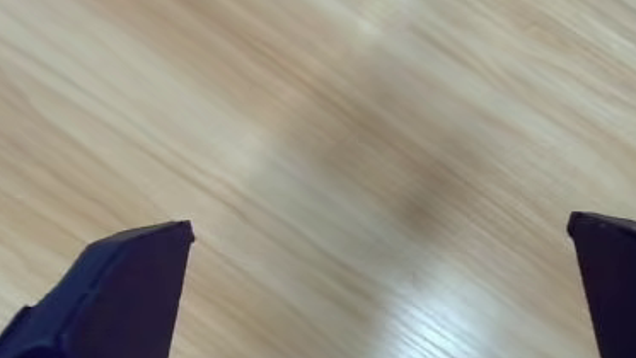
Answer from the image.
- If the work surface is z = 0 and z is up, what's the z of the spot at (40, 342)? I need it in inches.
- 9.0 in
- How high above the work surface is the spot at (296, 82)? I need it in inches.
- 0.0 in
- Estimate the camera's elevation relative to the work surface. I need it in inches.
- 11.7 in
